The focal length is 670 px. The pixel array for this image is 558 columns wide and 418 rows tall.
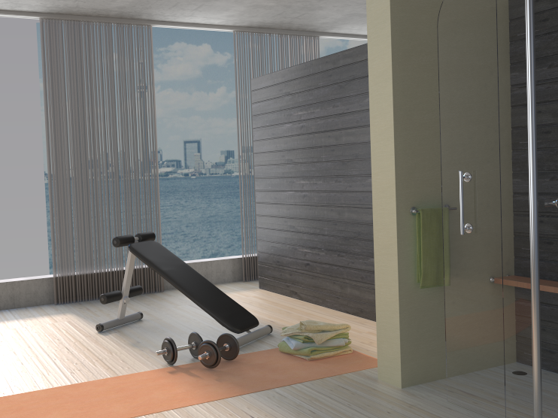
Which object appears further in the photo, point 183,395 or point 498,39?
point 183,395

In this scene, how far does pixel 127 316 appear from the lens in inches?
212

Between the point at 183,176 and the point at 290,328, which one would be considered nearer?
the point at 290,328

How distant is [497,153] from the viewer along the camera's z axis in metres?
3.03

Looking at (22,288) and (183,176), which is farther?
(183,176)

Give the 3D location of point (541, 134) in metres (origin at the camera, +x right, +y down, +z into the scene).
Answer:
(1.11, -0.31, 2.89)

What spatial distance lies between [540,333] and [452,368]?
1.86ft

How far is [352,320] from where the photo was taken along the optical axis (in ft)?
17.4

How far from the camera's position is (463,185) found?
3.21m

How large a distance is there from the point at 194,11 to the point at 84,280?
282 centimetres

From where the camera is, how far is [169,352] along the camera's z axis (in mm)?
4167

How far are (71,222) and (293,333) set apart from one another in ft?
9.81

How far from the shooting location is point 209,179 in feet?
118

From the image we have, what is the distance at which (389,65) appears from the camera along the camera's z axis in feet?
11.7

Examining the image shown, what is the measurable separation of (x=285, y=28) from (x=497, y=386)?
518 cm

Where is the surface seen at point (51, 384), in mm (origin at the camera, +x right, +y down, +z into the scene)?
(-1335, 1031, 3850)

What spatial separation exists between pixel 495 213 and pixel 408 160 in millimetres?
694

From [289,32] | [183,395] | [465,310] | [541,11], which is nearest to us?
[541,11]

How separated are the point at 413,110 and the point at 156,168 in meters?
3.70

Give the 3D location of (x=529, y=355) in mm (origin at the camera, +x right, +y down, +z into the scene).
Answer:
(1073, 632, 2949)

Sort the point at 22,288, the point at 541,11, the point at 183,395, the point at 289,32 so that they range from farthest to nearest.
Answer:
the point at 289,32, the point at 22,288, the point at 183,395, the point at 541,11

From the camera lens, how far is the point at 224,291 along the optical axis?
267 inches

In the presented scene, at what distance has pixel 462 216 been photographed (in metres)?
3.16
